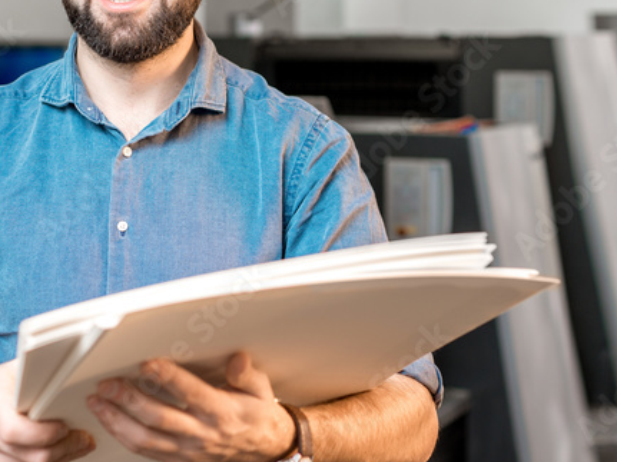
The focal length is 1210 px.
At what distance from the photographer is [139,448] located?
31.7 inches

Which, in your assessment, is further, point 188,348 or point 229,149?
point 229,149

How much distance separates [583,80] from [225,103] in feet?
8.34

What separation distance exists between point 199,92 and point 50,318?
37 cm

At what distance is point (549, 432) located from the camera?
291 cm

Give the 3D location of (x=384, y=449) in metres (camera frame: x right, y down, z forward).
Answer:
(0.06, 0.18, 0.99)

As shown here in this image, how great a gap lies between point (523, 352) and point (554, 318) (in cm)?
23

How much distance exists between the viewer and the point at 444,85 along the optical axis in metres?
3.33

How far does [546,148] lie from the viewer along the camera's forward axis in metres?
3.44

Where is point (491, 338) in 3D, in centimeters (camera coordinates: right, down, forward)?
(42, 24, 279)

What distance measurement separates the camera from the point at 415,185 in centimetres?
274

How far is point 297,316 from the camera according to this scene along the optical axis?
80 centimetres

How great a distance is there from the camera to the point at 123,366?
2.48 feet

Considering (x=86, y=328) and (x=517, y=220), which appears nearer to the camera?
(x=86, y=328)

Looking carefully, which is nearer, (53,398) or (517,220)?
(53,398)

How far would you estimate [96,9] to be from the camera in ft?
3.23

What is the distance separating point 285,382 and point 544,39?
260cm

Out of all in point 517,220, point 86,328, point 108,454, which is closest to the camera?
point 86,328

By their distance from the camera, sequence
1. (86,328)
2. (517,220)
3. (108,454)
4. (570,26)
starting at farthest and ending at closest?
1. (570,26)
2. (517,220)
3. (108,454)
4. (86,328)

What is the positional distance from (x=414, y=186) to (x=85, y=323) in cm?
209

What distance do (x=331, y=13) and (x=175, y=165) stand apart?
28.4 ft

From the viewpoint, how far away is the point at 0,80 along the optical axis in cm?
549

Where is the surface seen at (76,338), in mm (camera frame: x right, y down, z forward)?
(-133, 61, 692)
